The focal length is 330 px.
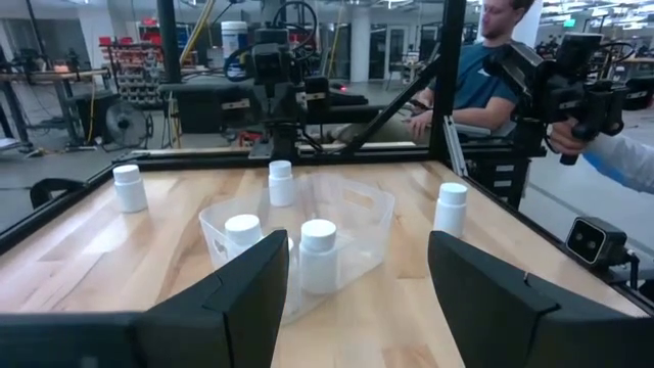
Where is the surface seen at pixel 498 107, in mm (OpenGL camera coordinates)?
(625, 296, -1222)

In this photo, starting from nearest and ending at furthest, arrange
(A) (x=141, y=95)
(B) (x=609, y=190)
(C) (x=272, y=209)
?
(C) (x=272, y=209), (B) (x=609, y=190), (A) (x=141, y=95)

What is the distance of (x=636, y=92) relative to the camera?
0.53m

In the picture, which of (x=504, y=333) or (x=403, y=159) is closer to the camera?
(x=504, y=333)

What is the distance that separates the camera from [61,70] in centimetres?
347.5

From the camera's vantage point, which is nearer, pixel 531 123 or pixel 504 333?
pixel 504 333

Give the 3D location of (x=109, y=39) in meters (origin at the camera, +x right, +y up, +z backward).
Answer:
(-2.443, 1.644, -3.634)

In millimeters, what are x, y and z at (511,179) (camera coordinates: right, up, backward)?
(459, 20, -832)

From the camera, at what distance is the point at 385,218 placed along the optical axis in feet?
1.26

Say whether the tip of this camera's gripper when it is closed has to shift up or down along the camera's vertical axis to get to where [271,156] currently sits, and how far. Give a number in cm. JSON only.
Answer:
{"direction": "up", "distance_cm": 8.9}

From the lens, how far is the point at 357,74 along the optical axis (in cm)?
358.8

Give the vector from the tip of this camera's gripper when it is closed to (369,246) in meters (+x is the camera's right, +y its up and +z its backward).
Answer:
(0.036, -0.050, -0.276)

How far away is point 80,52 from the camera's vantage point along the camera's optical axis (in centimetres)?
363.4

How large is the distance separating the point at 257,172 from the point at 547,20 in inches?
159.36

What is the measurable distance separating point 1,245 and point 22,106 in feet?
14.36

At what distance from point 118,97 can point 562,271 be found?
13.963 feet

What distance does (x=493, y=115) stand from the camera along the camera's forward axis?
1.25 meters

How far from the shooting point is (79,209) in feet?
1.84

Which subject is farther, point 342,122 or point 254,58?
point 342,122

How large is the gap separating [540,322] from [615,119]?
663 millimetres

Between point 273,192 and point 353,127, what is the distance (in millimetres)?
657

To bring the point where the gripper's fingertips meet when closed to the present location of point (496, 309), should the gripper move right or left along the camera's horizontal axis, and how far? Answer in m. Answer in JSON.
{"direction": "right", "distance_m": 0.025}

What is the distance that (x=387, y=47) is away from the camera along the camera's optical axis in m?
3.58

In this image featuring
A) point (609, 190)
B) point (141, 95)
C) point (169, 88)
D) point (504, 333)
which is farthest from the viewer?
point (141, 95)

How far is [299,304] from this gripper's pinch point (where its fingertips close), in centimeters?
24.7

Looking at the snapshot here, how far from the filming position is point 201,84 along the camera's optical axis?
112.3cm
